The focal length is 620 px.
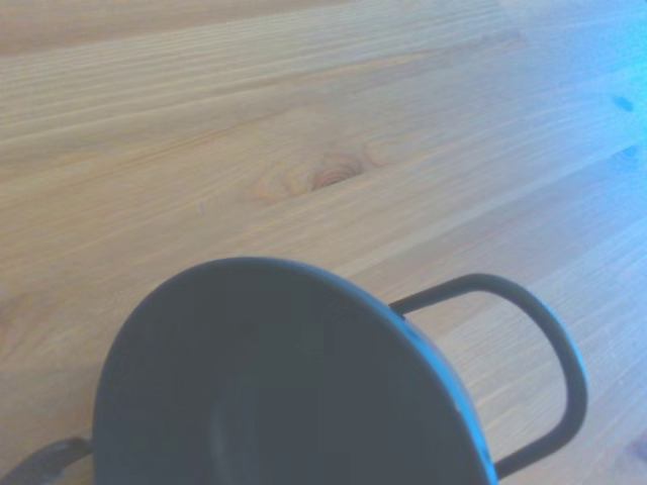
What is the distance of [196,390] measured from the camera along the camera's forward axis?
222 mm

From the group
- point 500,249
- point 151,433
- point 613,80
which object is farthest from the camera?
point 613,80

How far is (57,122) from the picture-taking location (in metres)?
0.267

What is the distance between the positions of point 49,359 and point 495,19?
1.145ft

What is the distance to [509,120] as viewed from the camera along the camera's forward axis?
0.384 meters

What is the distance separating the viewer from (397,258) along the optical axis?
307 millimetres

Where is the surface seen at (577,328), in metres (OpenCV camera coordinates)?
(0.136, 0.044, 0.333)

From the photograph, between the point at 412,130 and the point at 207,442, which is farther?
the point at 412,130

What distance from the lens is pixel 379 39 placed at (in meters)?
0.368

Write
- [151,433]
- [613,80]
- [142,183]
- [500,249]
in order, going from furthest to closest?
[613,80], [500,249], [142,183], [151,433]

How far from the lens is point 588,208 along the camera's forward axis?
0.378 metres

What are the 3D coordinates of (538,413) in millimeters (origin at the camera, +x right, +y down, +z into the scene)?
(103, 81, 300)

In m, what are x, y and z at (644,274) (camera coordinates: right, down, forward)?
(0.192, 0.017, 0.373)

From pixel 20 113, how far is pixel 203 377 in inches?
5.44

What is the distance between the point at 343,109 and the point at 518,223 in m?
0.117

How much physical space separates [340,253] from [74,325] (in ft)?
0.397

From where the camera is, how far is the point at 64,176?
258 mm

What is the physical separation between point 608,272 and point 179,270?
24.6cm

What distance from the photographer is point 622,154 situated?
1.362ft

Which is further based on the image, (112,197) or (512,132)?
(512,132)

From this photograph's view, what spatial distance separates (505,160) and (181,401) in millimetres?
240

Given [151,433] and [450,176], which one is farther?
[450,176]

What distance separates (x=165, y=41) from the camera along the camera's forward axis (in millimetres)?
306
